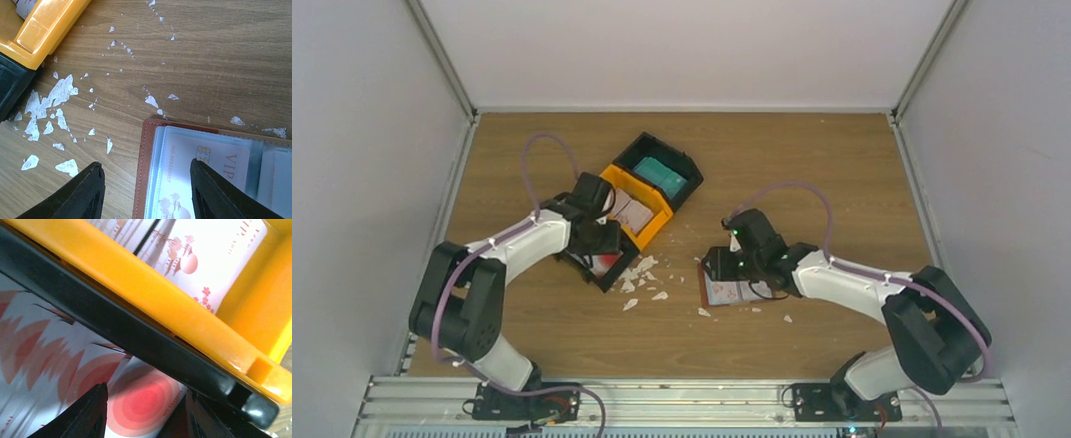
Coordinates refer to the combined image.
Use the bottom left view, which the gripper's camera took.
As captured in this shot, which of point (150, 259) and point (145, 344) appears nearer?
point (145, 344)

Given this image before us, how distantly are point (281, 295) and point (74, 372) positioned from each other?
130 mm

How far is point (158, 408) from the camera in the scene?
121 mm

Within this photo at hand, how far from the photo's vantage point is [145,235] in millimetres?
103

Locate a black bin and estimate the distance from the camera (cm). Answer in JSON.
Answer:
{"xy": [136, 341], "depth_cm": 5.2}

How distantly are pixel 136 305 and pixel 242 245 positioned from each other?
0.342 ft

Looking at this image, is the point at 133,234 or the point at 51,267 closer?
the point at 51,267

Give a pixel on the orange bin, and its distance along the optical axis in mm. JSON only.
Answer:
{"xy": [159, 305], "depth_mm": 51}

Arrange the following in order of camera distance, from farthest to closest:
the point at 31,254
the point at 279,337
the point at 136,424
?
the point at 136,424
the point at 279,337
the point at 31,254

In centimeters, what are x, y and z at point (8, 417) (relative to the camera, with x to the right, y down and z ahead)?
(-7.8, 5.0, 10.1)

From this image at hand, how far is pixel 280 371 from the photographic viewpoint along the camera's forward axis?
0.204ft

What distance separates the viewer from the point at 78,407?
6.7 centimetres

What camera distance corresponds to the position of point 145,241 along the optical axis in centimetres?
10.3

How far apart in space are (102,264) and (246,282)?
10.9cm

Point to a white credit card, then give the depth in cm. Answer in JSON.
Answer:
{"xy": [146, 399], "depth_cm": 11.7}

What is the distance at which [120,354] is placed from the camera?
10.8 cm

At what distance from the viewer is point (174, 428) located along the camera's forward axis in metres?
0.120

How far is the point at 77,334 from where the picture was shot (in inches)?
4.02

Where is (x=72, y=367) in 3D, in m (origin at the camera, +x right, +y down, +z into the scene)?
(-0.042, 0.022, 0.104)

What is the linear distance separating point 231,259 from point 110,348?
96 millimetres
